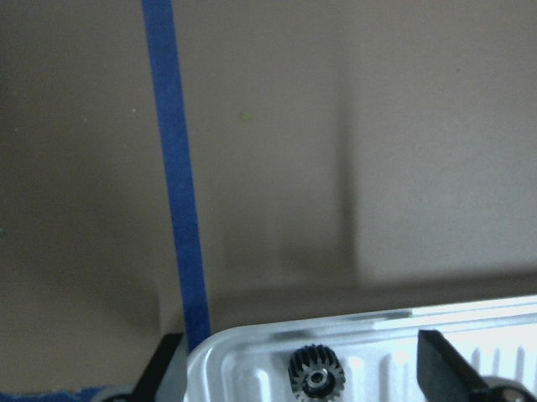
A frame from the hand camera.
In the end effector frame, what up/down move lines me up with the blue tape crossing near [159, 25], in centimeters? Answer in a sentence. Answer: Looking through the wrist camera, the vertical separation between the gripper's forward line and the blue tape crossing is 12.1 cm up.
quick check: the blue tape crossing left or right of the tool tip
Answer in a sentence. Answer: Aligning the TCP with the blue tape crossing requires a shift to the left.
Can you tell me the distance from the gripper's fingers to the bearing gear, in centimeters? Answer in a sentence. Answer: The straight-line distance between the gripper tips and the bearing gear is 1.3 cm.
